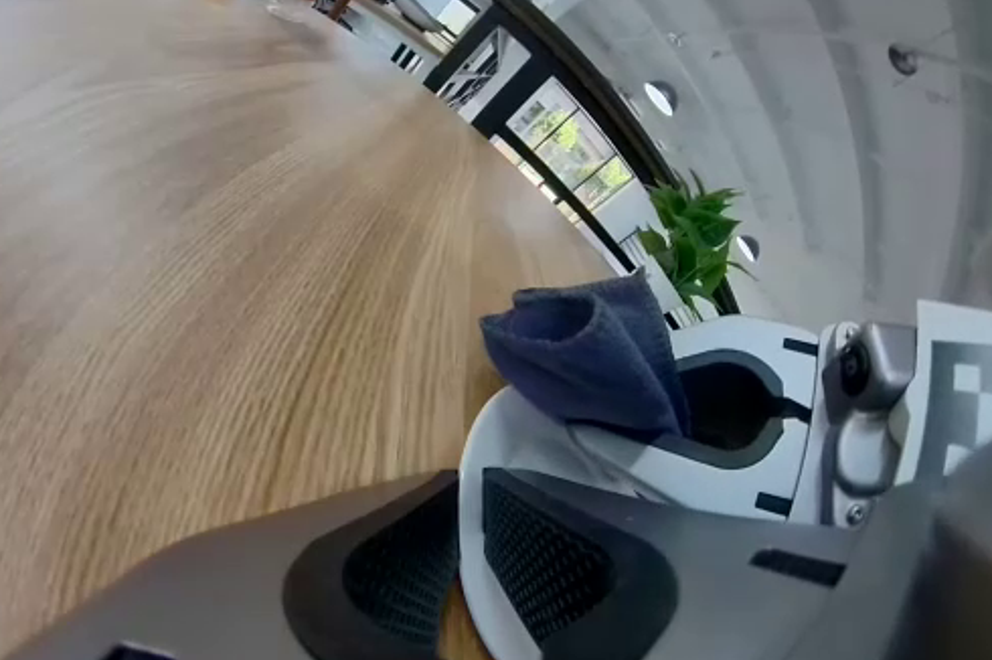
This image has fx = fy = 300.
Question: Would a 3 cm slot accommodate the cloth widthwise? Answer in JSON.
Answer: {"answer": false}

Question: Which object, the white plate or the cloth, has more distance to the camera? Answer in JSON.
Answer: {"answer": "white plate"}

